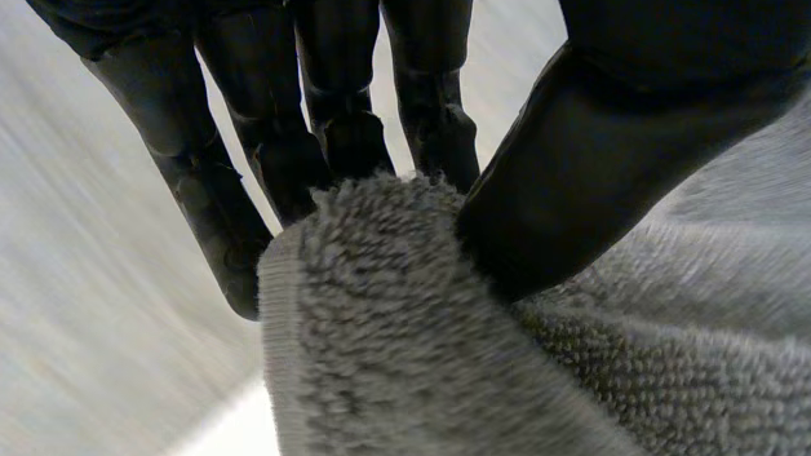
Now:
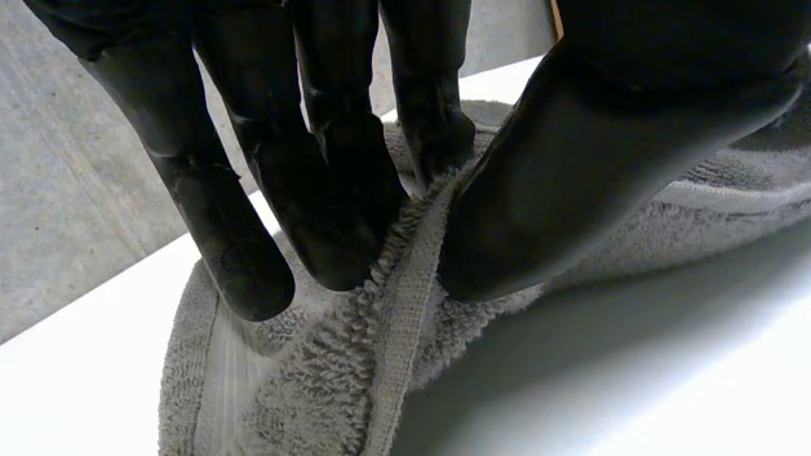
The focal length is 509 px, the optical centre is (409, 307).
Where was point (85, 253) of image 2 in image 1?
[177, 410]
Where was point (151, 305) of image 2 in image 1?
out of view
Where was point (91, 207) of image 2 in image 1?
[180, 358]
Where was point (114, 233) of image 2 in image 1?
[205, 381]
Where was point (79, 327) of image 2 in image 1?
out of view
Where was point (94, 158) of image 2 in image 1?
[182, 302]
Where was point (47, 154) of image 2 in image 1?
[133, 309]
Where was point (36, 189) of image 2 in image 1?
[124, 349]
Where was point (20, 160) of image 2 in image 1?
[106, 322]
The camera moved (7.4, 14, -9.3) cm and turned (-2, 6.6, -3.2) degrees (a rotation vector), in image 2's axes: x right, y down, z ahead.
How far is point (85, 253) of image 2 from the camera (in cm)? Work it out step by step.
In image 1: (177, 410)
Lens distortion: small
With the camera's turn undone = (177, 410) rotated by (2, -6.6, 3.2) degrees = (98, 382)
Shift in y = 382 - 253 = 129 px
Pixels from centre = 382 - 307 = 75 px
Depth = (focal length * move down - pixels from centre * move ahead) / shift = (509 * 14 - 75 * (-9.3)) / 129 = (7126 - (-697.5)) / 129 = 7823.5 / 129 = 60.6 cm
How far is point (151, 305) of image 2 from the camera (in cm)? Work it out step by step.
In image 1: out of view, so can't triangulate
Depth by eye: about 51.6 cm
